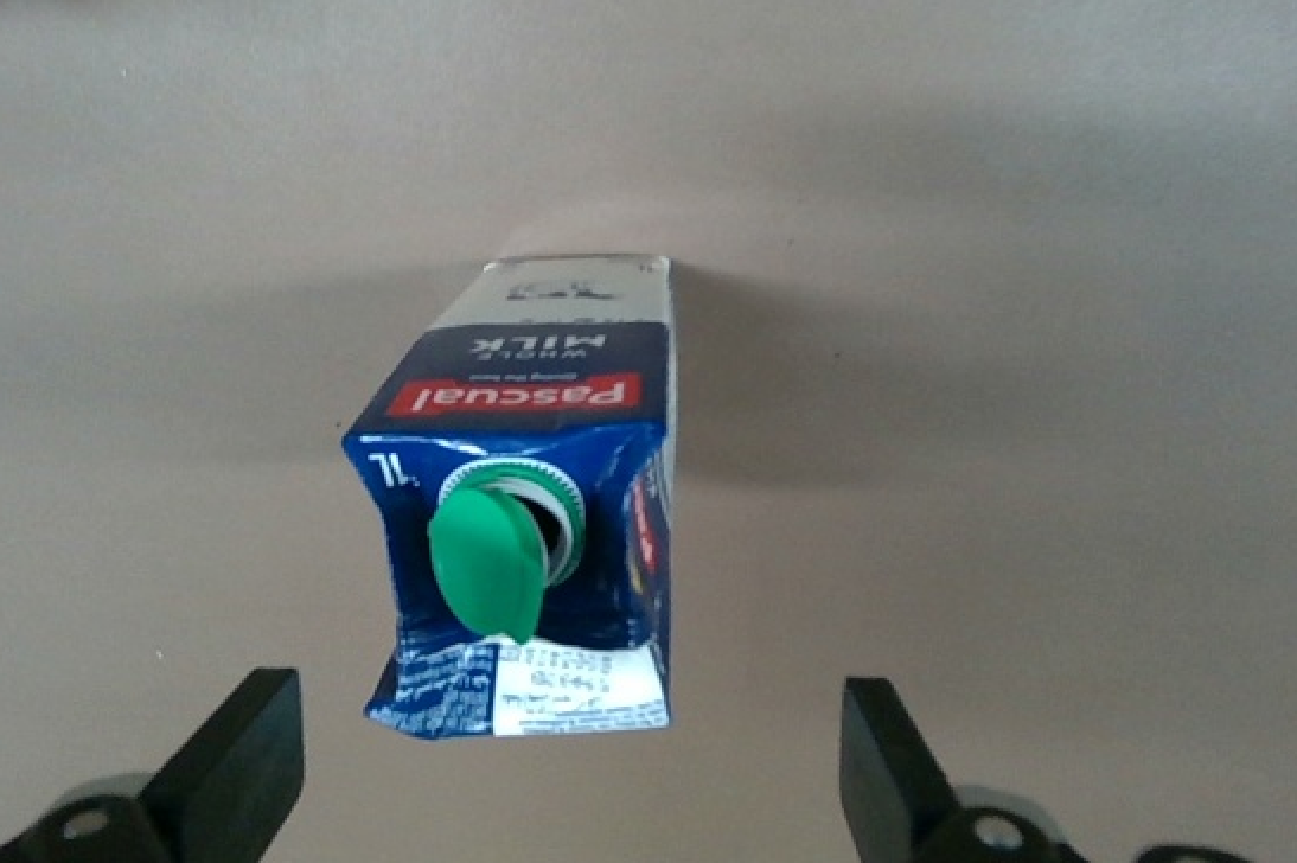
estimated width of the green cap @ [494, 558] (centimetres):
3.0
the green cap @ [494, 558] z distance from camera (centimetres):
17.8
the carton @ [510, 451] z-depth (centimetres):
18.9
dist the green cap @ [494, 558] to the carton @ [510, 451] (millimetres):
23
